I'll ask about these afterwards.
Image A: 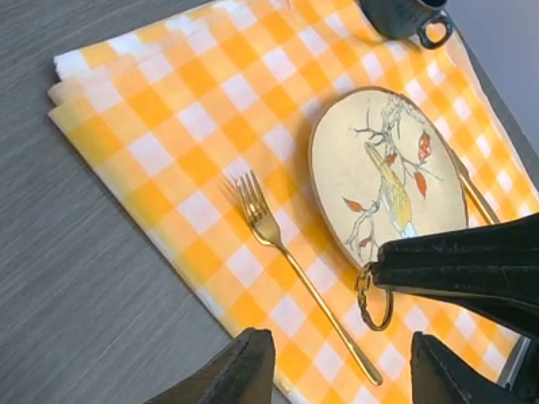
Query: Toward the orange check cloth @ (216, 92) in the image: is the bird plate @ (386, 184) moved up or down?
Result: up
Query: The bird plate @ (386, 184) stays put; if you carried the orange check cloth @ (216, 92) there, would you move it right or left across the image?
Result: right
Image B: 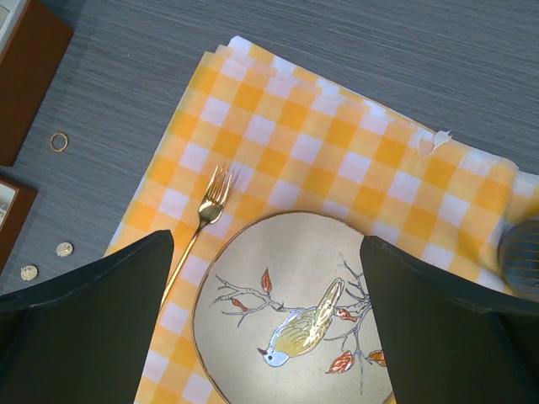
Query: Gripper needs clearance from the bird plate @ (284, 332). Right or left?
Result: left
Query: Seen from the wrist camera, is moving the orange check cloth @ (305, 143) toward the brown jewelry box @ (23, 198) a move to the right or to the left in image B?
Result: left
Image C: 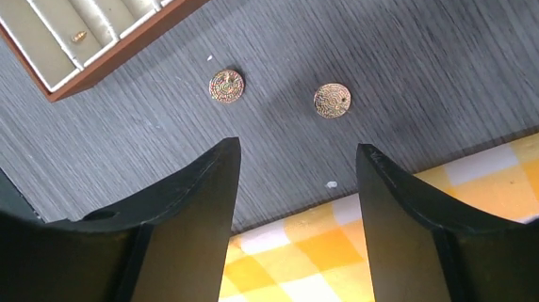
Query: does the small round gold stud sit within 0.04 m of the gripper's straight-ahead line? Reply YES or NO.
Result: YES
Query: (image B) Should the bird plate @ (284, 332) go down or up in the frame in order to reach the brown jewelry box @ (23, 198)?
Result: up
